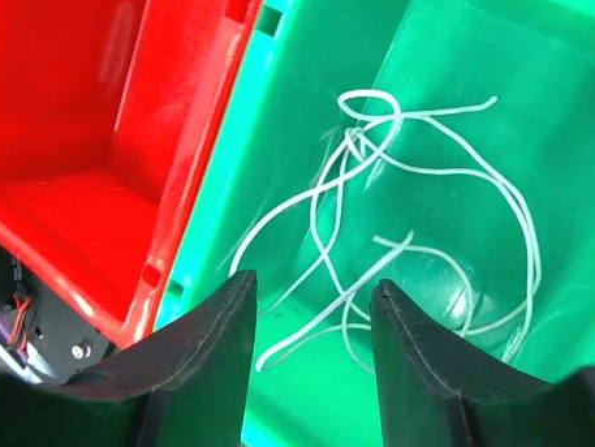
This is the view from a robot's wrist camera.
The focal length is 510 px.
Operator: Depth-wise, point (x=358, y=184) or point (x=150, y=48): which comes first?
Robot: Point (x=358, y=184), by the look of it.
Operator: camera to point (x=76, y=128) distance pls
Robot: It's 24.9 cm away.
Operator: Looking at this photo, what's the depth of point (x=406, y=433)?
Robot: Close to 9.3 cm.
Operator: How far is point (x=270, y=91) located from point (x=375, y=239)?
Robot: It's about 9.0 cm.
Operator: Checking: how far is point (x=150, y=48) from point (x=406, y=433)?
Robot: The distance is about 21.7 cm.
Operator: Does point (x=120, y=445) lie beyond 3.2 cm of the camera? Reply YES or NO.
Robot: YES.
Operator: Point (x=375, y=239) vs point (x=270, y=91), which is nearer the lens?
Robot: point (x=270, y=91)
